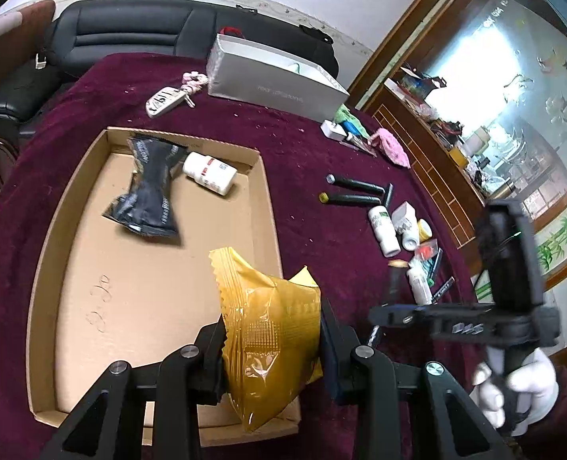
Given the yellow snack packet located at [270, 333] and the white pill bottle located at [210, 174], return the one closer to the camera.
The yellow snack packet is closer to the camera.
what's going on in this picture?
a robot gripper holds a crinkly yellow packet over a shallow box with a black packet and a small white bottle in it, while a second robot arm and lots of small items sit off to the right.
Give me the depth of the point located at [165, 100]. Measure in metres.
Somewhere near 0.318 metres.
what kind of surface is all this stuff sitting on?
it's on a table covered with a dark maroon cloth.
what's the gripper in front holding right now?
a crinkly yellow packet
